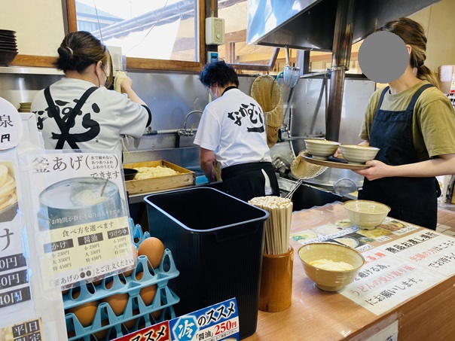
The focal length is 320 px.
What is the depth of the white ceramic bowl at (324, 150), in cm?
154.6
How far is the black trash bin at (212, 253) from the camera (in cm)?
74.4
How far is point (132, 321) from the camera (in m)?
0.70
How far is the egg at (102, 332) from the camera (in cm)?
67.2
